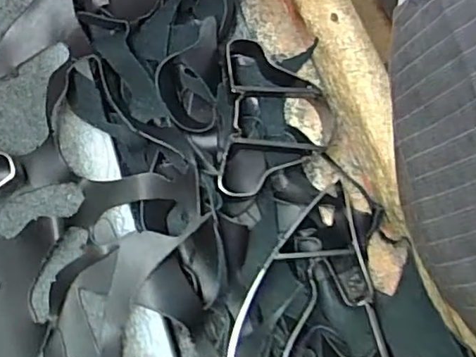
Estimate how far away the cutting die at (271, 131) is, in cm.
46.9
